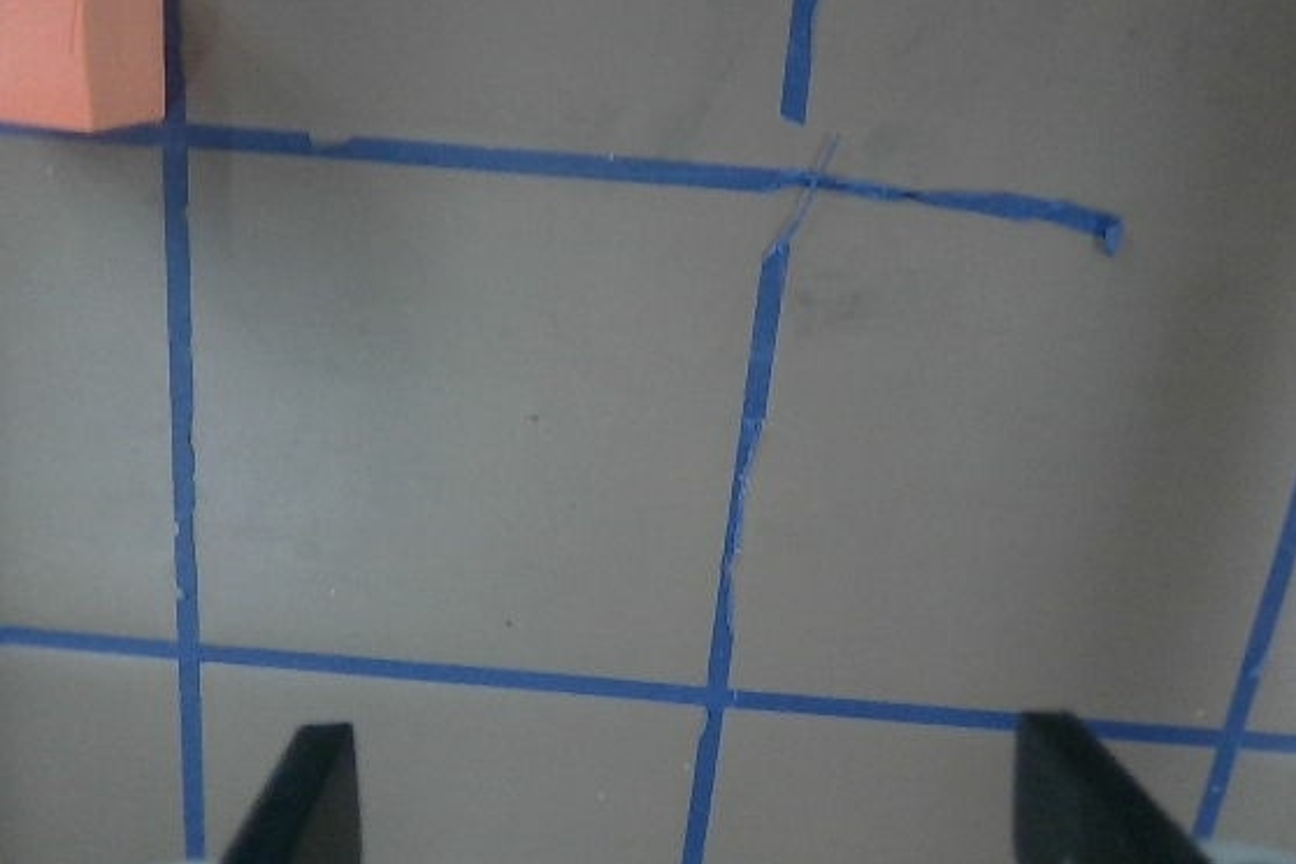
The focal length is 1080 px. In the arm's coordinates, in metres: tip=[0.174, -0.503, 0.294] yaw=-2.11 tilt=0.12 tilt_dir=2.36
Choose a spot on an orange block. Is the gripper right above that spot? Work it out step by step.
Orange block: at (40, 24)
Spot straight below the gripper: (651, 338)
Gap right in the picture ≈ -0.204 m
Gap up in the picture ≈ 0.127 m
Picture right, in the arm's axes = (cos(yaw), sin(yaw)) = (cos(-2.11), sin(-2.11)) = (-0.513, -0.858)
Picture up, in the arm's axes = (-sin(yaw), cos(yaw)) = (0.858, -0.513)
Move = gap right × picture right + gap up × picture up = -0.204 × (-0.513, -0.858) + 0.127 × (0.858, -0.513) = (0.214, 0.110) m
Target = tip + move = (0.174, -0.503) + (0.214, 0.110) = (0.388, -0.393) m
Length of the move = √(0.214² + 0.110²) = 0.241 m
Lined up (within 0.02 m)? 0.241 ≥ 0.02, so no
